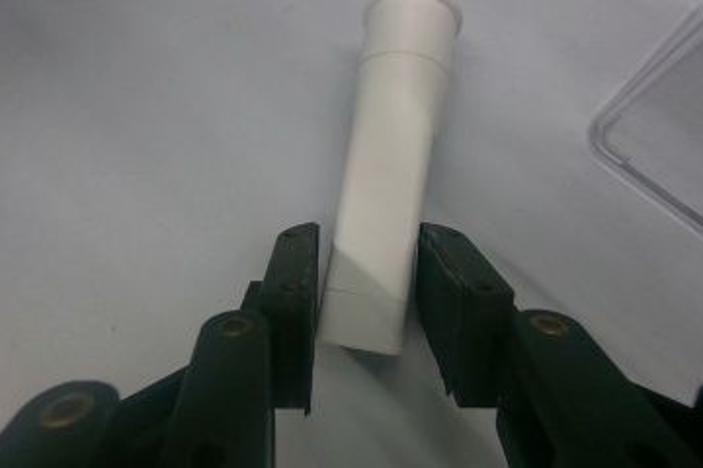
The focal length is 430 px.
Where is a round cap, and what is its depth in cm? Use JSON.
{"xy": [411, 32], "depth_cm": 10.1}
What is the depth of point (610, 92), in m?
0.116
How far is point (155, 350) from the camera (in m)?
0.117
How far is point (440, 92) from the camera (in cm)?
10.1
